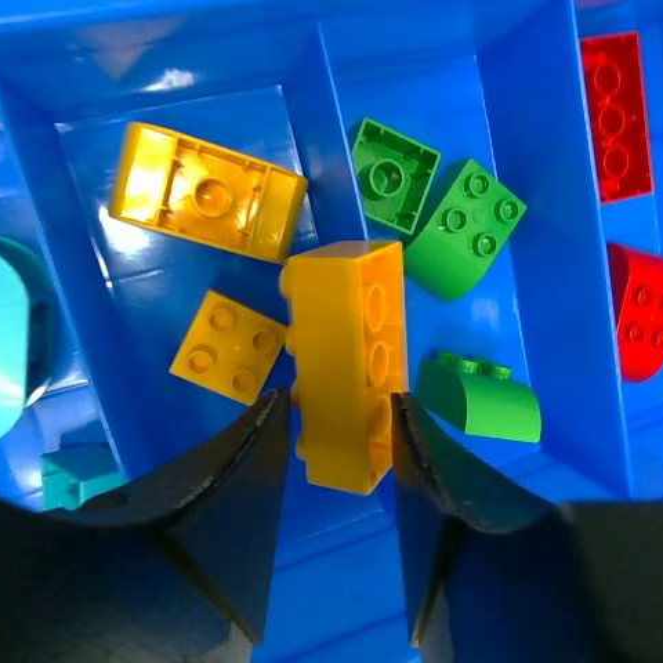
**Question:** Measuring how far the red lego @ column 647, row 282 is from the small yellow plastic lego brick @ column 187, row 187, with the tape's end hooked on the red lego @ column 647, row 282, which way does the tape run across the photo: right or left?
**Answer:** left

**Question:** In the camera image, which way does the gripper travel when it goes straight from the small yellow plastic lego brick @ column 187, row 187 over to the red lego @ column 647, row 282: left or right?
**Answer:** right

